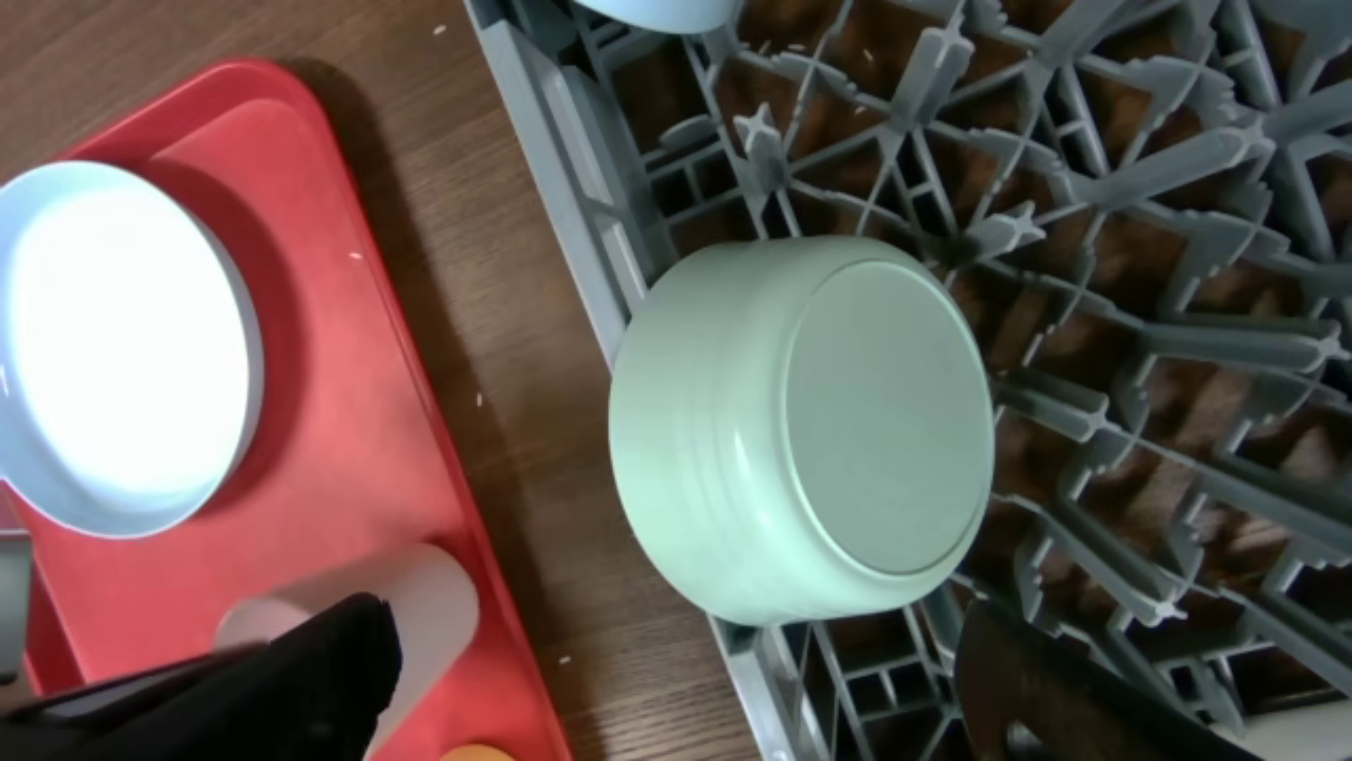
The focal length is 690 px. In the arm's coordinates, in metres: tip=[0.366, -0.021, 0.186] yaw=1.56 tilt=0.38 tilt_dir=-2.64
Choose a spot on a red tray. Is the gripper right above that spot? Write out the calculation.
Red tray: pixel (345, 487)
Spot straight below the gripper: (723, 503)
Gap right in the picture ≈ -0.201 m
Gap up in the picture ≈ -0.043 m (measured in the arm's xy plane; from this camera angle, the point appears above the landing spot)
Picture right, in the arm's axes = (cos(yaw), sin(yaw)) = (cos(1.56), sin(1.56)) = (0.011, 1.000)
Picture up, in the arm's axes = (-sin(yaw), cos(yaw)) = (-1.000, 0.011)
Move = gap right × picture right + gap up × picture up = -0.201 × (0.011, 1.000) + (-0.043) × (-1.000, 0.011) = (0.041, -0.201) m
New position = tip + move = (0.366, -0.021) + (0.041, -0.201) = (0.407, -0.222) m
Length of the move = √(0.041² + (-0.201)²) = 0.205 m
Lined up (within 0.02 m)? 0.205 ≥ 0.02, so no
